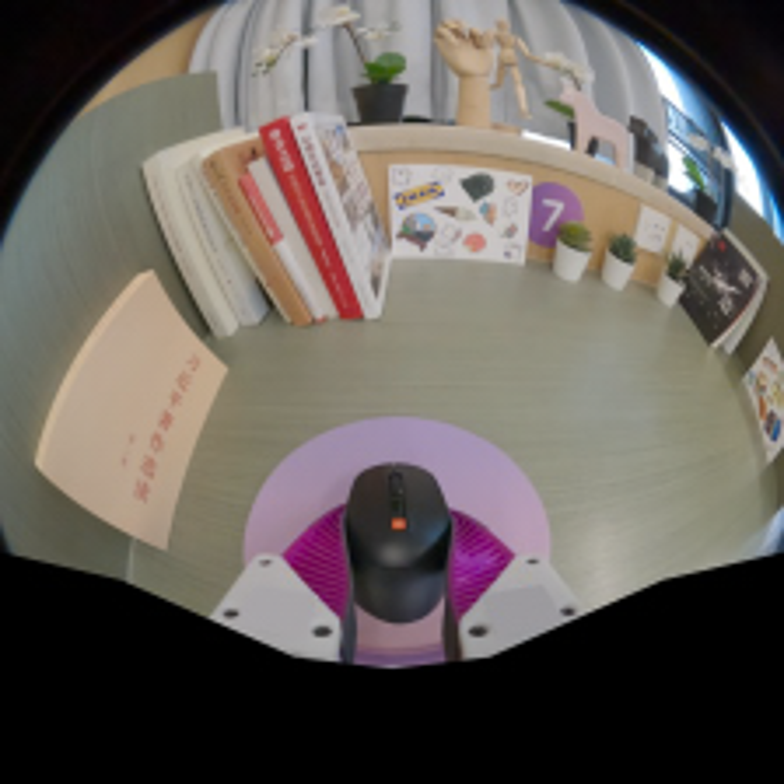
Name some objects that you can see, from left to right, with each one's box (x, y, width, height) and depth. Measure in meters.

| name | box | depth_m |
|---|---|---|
| white book | [144, 133, 94, 203] | 0.317 |
| white book | [175, 161, 95, 165] | 0.306 |
| brown book | [203, 136, 112, 190] | 0.192 |
| purple round mouse pad | [245, 416, 305, 249] | 0.226 |
| white book | [248, 158, 92, 160] | 0.332 |
| red book | [259, 119, 105, 199] | 0.202 |
| white book | [290, 112, 102, 206] | 0.258 |
| sticker sheet | [388, 164, 144, 102] | 0.387 |
| small potted succulent | [553, 220, 39, 60] | 0.365 |
| small potted succulent | [602, 234, 35, 56] | 0.358 |

